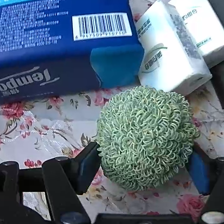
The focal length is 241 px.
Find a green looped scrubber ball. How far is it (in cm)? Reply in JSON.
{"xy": [146, 136], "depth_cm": 11.4}
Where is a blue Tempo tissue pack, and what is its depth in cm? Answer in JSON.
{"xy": [36, 36], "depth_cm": 14.1}
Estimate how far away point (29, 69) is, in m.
0.14
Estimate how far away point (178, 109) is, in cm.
12.3
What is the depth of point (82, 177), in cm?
10.3
